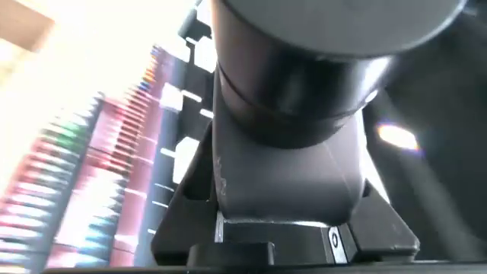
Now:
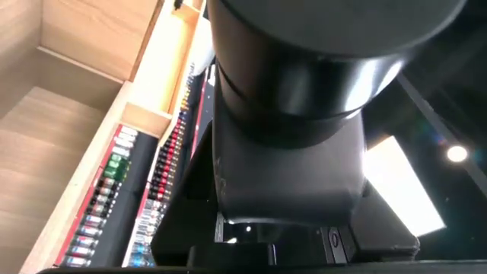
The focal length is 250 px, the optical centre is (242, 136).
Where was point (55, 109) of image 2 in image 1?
out of view
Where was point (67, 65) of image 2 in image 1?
out of view
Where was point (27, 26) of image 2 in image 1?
out of view
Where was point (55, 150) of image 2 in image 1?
out of view
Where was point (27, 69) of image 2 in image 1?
out of view
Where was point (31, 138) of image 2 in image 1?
out of view
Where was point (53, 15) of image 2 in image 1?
out of view
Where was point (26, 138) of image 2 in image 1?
out of view
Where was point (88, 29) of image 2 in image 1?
out of view
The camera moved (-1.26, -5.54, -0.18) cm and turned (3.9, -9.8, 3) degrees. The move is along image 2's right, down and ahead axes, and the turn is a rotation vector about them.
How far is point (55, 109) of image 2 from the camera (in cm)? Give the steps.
In image 1: out of view, so can't triangulate
Depth ≈ 67.8 cm
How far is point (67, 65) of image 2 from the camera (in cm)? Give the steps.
In image 1: out of view, so can't triangulate
Depth ≈ 69.4 cm
